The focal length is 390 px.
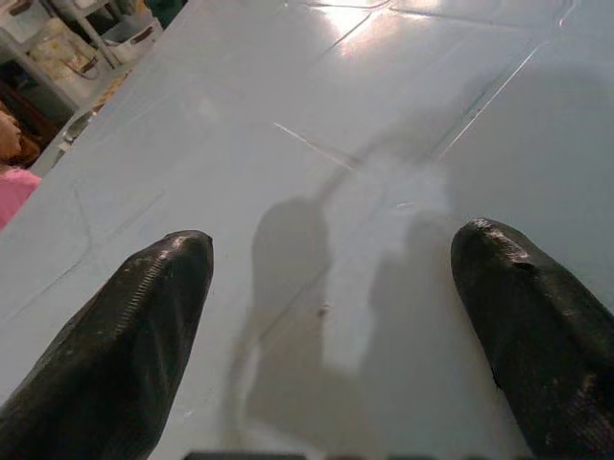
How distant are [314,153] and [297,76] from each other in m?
0.082

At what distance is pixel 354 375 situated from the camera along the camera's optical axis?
0.327 ft

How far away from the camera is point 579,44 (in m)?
0.151

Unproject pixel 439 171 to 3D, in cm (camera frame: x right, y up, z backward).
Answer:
(4.5, 2.0, -13.3)

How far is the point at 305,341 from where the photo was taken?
11.2 cm

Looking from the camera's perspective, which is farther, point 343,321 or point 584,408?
point 343,321

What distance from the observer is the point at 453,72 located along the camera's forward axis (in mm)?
170

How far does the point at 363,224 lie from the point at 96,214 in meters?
0.159

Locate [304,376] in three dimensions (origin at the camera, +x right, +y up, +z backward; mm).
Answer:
(-1, -40, -105)

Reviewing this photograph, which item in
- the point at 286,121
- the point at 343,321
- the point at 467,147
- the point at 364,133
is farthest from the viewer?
the point at 286,121

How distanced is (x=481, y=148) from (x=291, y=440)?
4.31 inches

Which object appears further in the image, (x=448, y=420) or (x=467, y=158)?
(x=467, y=158)

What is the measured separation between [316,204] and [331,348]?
0.059 m

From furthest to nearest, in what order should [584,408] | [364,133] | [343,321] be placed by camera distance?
1. [364,133]
2. [343,321]
3. [584,408]

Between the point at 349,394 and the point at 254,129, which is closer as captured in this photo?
the point at 349,394

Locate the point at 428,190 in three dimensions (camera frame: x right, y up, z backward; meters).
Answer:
(0.040, 0.013, -0.130)

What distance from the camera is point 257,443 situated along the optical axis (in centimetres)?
9.9

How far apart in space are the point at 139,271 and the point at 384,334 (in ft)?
0.209

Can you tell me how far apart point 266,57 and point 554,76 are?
0.185m

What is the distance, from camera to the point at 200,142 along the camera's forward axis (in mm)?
221

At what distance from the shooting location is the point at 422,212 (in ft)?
0.409

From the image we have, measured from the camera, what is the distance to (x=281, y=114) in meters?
0.205

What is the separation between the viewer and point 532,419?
70mm
